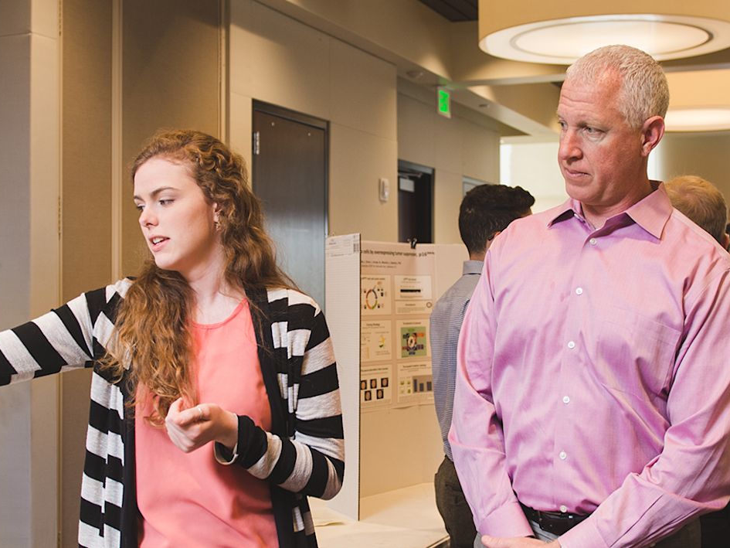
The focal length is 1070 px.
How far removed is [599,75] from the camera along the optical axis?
1880 millimetres

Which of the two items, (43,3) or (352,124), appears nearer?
(43,3)

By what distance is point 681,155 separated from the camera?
1415 centimetres

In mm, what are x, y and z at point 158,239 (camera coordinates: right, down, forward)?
(-375, -63, 1933)

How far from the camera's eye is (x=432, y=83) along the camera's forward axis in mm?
9441

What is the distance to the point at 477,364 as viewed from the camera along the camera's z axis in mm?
2047

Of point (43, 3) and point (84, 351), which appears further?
point (43, 3)

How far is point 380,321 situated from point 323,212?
8.24 ft

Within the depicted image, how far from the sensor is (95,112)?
4859 millimetres

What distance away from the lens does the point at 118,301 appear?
2.01 m

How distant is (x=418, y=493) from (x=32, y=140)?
2530mm

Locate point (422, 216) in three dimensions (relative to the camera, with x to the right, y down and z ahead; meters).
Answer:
(0.54, -0.55, 10.11)

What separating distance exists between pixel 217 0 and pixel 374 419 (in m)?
2.63

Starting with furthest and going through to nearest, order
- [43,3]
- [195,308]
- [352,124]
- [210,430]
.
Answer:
[352,124] → [43,3] → [195,308] → [210,430]

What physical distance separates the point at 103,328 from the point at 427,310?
3390mm

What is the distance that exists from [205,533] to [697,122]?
348 inches

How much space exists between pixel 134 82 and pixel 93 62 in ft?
1.14

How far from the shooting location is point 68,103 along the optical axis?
4.64 metres

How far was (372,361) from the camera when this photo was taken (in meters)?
4.96

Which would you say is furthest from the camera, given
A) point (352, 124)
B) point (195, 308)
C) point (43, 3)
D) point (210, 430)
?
point (352, 124)

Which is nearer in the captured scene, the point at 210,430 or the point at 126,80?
the point at 210,430

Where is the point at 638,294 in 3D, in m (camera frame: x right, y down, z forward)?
(0.48, 0.04, 1.87)

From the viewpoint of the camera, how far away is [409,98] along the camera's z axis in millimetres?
9609
